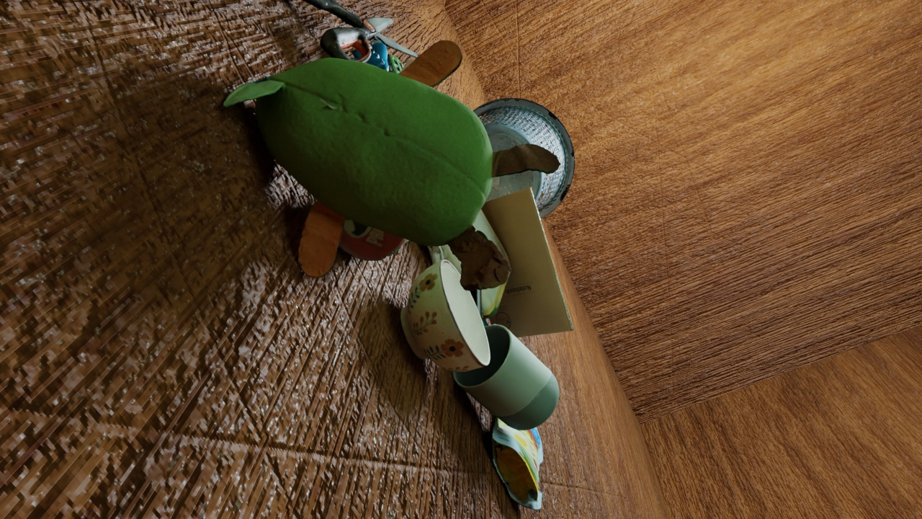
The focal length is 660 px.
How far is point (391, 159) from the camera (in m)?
0.470
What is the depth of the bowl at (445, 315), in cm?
65.9
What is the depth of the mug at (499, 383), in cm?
76.2
